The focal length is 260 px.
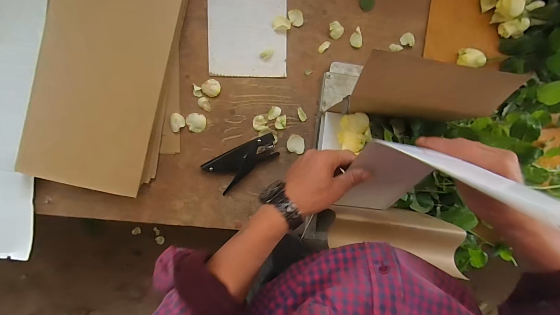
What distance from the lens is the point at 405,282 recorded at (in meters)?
0.276

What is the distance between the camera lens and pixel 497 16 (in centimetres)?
54.3

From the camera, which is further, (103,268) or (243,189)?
(103,268)

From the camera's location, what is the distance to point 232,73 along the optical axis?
0.531 meters

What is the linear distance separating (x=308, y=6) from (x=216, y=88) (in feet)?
0.817

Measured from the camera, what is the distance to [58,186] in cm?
51.4

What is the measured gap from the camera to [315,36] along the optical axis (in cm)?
53.5

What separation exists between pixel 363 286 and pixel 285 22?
18.83 inches

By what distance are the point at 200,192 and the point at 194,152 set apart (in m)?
0.084

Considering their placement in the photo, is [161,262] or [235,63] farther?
[235,63]

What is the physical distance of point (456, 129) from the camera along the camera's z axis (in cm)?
52.5

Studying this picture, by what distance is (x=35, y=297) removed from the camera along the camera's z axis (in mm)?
1203

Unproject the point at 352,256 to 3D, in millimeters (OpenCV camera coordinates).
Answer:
(87, 118, 314)

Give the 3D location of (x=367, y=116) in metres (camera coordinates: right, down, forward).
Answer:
(0.152, -0.071, 0.458)

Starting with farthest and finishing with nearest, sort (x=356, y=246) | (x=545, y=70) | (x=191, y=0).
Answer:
(x=545, y=70) → (x=191, y=0) → (x=356, y=246)

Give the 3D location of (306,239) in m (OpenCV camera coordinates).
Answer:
(0.053, 0.167, 0.534)

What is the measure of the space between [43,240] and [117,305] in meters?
0.441

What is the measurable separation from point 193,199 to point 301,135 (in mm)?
259

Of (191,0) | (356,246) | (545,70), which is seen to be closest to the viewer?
(356,246)

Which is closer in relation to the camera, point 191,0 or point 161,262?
point 161,262

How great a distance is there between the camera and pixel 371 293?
265 millimetres

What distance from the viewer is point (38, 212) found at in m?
0.516

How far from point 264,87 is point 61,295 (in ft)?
4.724
